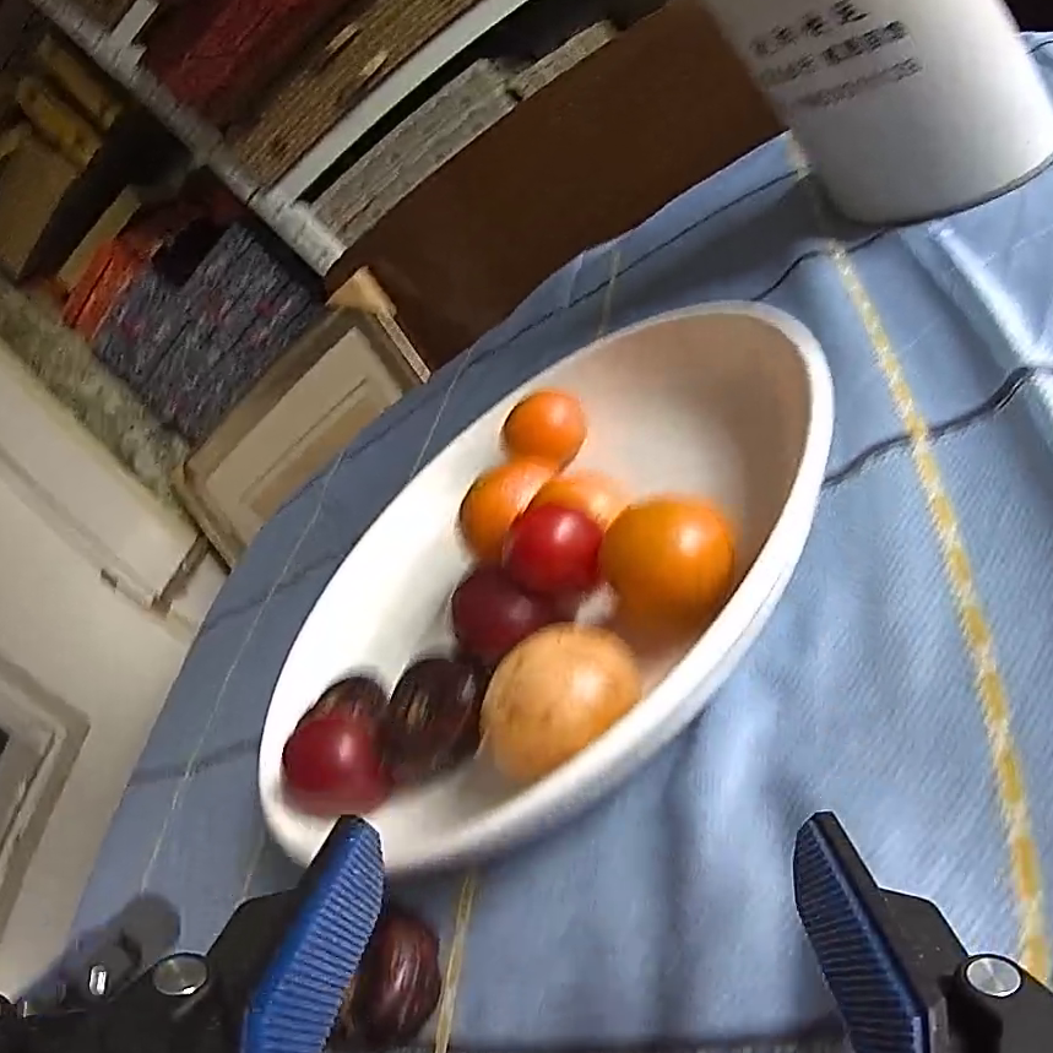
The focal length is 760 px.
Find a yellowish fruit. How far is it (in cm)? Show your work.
Position in the image: (569, 679)
Edges: (485, 748), (620, 640)
Size in pixels = sqrt((620 - 485)**2 + (748 - 640)**2) = 173 px
Real size ~ 4.5 cm
Depth = focal length * real size / size in pixels = 760 * 4.5 / 173 = 19.8 cm
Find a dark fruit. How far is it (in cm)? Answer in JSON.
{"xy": [391, 995], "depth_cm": 18.6}
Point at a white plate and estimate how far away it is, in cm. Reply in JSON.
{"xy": [711, 403], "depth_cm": 28.2}
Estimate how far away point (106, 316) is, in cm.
129.2
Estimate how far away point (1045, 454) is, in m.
0.174
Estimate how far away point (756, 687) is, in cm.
19.7
